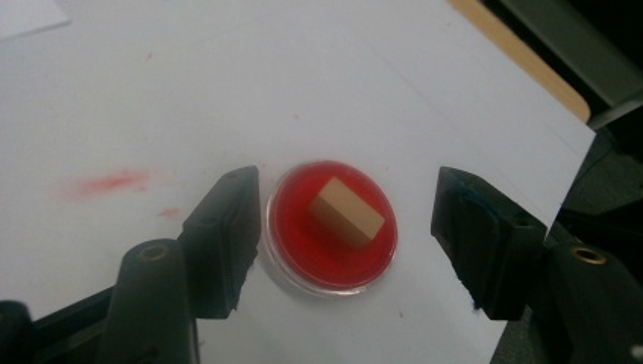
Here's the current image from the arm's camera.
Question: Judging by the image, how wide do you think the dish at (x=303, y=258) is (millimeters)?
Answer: 77mm

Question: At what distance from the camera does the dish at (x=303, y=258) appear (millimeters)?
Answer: 171mm

